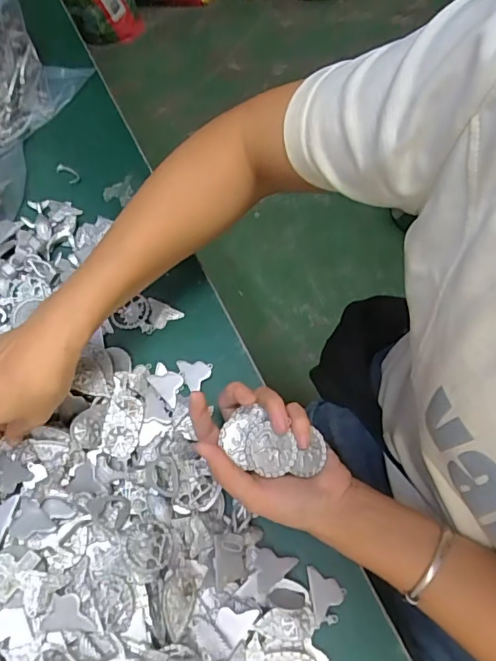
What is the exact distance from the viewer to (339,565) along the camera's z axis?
364 mm

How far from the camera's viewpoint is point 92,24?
1.538 meters

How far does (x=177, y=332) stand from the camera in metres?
0.431

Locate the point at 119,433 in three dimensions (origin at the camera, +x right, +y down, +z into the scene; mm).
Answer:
(-99, 80, 380)

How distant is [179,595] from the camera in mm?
332

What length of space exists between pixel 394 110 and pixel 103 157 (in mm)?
328

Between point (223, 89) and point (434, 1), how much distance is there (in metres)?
0.799

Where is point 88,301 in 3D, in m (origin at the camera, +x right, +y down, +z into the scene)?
(-0.103, -0.019, 0.318)

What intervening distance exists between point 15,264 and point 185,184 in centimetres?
19.8

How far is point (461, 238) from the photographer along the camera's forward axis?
26.4cm

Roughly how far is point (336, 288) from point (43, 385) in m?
1.005

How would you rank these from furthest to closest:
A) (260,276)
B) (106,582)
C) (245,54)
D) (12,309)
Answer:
1. (245,54)
2. (260,276)
3. (12,309)
4. (106,582)

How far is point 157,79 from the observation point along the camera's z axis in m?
1.735

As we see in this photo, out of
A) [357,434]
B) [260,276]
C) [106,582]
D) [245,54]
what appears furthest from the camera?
[245,54]

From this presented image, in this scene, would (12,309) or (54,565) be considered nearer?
(54,565)

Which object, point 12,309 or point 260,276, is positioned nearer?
point 12,309

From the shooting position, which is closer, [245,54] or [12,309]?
[12,309]

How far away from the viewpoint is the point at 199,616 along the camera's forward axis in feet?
1.096

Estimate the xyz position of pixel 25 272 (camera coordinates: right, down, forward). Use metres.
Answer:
(-0.200, -0.052, 0.444)

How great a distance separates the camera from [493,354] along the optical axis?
0.814ft

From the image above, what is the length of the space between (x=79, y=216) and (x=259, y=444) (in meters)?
0.286

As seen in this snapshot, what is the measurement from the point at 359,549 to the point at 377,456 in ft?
0.530

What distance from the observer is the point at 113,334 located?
1.414ft
